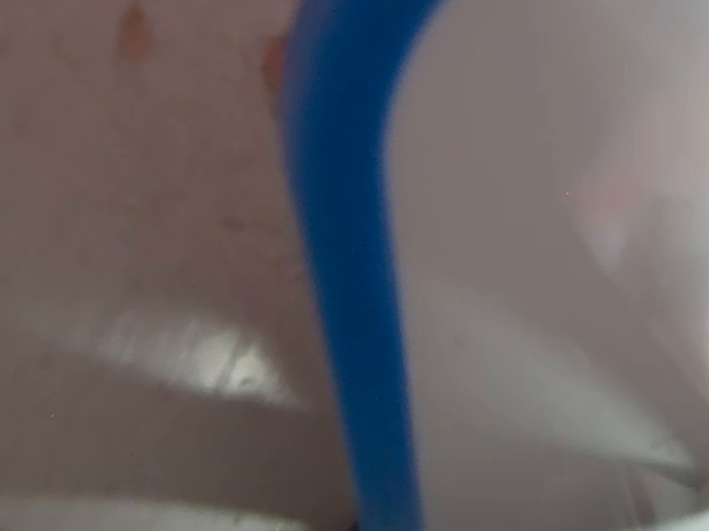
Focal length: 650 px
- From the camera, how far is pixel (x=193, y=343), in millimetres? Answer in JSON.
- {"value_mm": 76}
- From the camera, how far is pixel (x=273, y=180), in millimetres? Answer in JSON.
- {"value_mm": 70}
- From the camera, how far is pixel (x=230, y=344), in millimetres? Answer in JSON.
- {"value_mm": 78}
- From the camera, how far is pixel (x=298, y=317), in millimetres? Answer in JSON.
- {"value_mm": 80}
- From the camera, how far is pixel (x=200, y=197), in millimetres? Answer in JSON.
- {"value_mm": 68}
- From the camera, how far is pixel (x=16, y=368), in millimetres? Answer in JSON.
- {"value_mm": 70}
